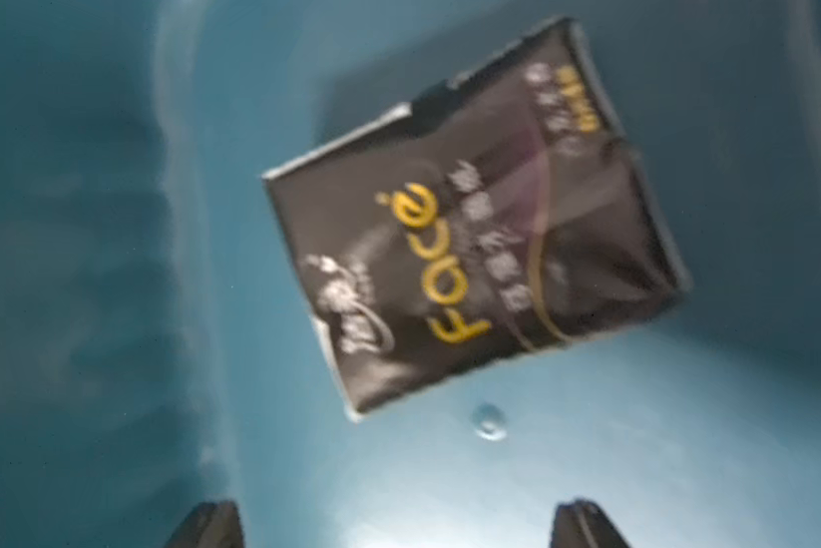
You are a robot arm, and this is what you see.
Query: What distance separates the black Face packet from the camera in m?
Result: around 0.111 m
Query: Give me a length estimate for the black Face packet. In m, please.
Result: around 0.061 m
